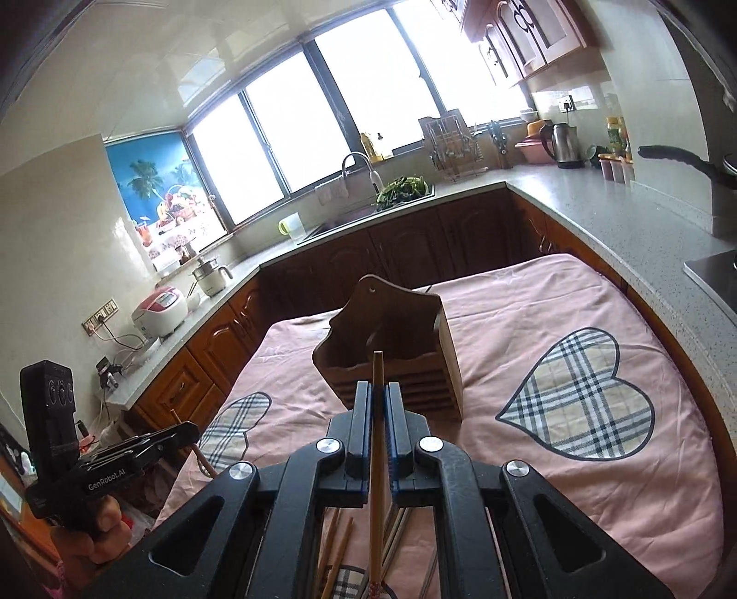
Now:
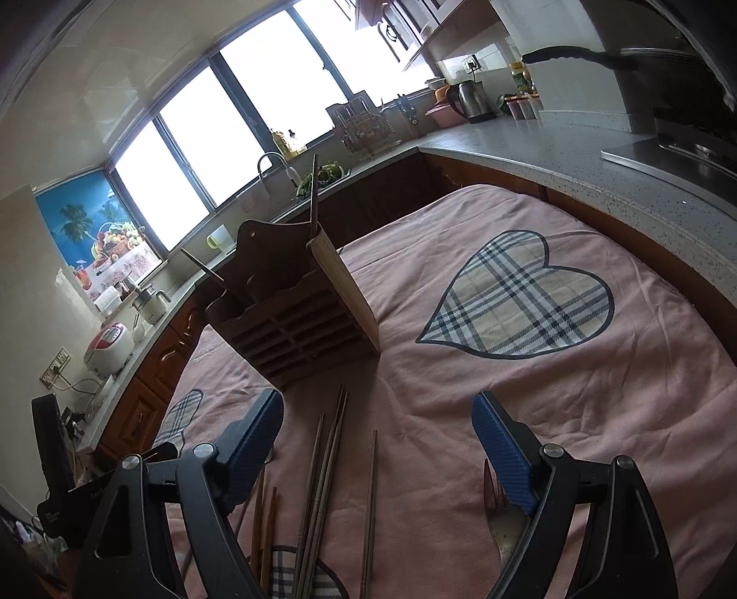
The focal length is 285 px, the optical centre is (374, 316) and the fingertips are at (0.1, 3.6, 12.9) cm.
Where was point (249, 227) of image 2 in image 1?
[369, 282]
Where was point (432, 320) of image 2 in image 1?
[512, 401]
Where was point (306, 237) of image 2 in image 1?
[429, 314]
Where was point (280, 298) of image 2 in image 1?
[395, 366]
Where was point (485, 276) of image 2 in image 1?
[563, 371]
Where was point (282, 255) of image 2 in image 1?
[396, 317]
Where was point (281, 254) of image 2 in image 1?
[396, 316]
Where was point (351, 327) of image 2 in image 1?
[448, 398]
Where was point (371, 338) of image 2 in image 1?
[460, 407]
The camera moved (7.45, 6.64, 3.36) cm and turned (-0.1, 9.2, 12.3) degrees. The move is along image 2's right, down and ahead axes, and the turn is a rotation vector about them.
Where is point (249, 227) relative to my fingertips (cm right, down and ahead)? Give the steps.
Same point in image 1: (369, 282)
Lens distortion: too large to triangulate
Depth ≈ 27.7 cm
Right of the camera ≈ -13.6 cm
Down from the camera ≈ -9.7 cm
From the fingertips = (right, down, depth) - fingertips = (-13.6, -9.7, 27.7) - (0.1, 3.6, 12.9) = (-13.7, -13.3, 14.8) cm
Is that point where the fingertips would close? no
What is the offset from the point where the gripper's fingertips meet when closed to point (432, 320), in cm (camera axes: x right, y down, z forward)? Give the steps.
Same point in image 1: (512, 401)
Lens distortion: too large to triangulate
Depth ≈ 29.8 cm
Right of the camera ≈ 6.2 cm
Down from the camera ≈ 0.5 cm
From the fingertips = (right, down, depth) - fingertips = (6.2, 0.5, 29.8) - (0.1, 3.6, 12.9) = (6.1, -3.1, 16.9) cm
Is that point where the fingertips would close? no
